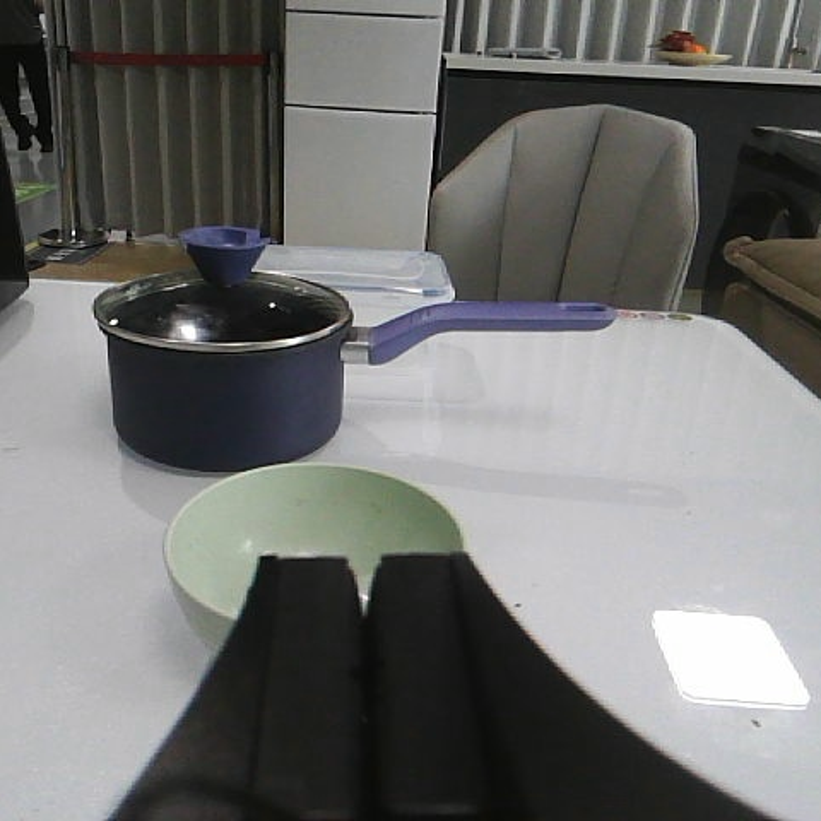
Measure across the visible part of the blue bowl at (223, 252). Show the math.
Physical span ~ 4.1 cm
Edges: (224, 226), (224, 286)
Apparent span = 286 - 226 = 60 px
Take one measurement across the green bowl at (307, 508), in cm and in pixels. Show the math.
Physical span ~ 13.1 cm
Edges: (171, 576), (432, 497)
Apparent span = sqrt((432 - 171)**2 + (576 - 497)**2) = 273 px
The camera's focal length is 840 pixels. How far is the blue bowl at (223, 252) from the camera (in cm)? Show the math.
Depth = focal length * physical span / apparent span = 840 * 4.1 / 60 = 57.4 cm
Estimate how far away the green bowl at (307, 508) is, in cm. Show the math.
Depth = focal length * physical span / apparent span = 840 * 13.1 / 273 = 40.3 cm
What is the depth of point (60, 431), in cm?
59.6
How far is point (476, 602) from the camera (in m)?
0.104
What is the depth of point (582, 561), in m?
0.472
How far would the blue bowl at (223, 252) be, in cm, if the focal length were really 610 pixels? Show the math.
Depth = focal length * physical span / apparent span = 610 * 4.1 / 60 = 41.7 cm
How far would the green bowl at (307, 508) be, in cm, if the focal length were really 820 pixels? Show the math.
Depth = focal length * physical span / apparent span = 820 * 13.1 / 273 = 39.3 cm
